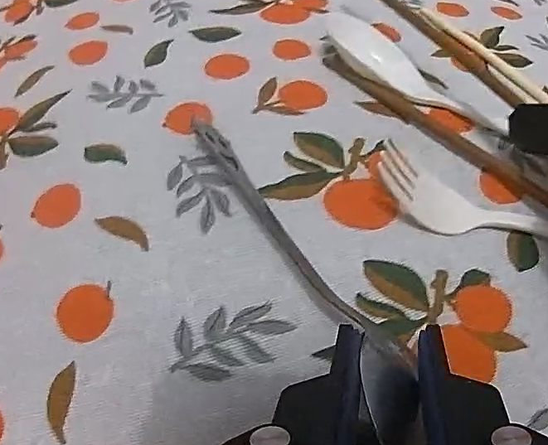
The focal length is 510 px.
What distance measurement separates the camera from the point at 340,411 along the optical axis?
0.091 m

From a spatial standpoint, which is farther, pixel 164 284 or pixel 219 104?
pixel 219 104

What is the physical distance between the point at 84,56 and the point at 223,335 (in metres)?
0.170

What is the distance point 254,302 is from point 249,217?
3.4 cm

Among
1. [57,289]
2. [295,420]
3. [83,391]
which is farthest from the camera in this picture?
[57,289]

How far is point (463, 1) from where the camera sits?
0.290 meters

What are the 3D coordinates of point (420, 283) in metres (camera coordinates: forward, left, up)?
(0.164, -0.048, -0.021)

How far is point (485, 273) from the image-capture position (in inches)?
6.52

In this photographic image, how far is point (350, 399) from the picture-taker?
0.094 meters

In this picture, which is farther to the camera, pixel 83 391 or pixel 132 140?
pixel 132 140

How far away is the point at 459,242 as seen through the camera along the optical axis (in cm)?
17.4

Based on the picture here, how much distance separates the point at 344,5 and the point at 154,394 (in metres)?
0.236

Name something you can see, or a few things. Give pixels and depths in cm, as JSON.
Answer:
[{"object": "metal spoon", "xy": [267, 215], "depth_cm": 18.2}, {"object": "orange-print tablecloth", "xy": [101, 26], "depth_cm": 26.4}]

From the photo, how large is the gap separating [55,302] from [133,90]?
109mm

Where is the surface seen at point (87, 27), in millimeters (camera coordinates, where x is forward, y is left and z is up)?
(263, 111, 108)

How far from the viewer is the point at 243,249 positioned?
6.82 inches

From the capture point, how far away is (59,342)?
0.497ft

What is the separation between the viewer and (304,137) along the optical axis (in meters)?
0.207
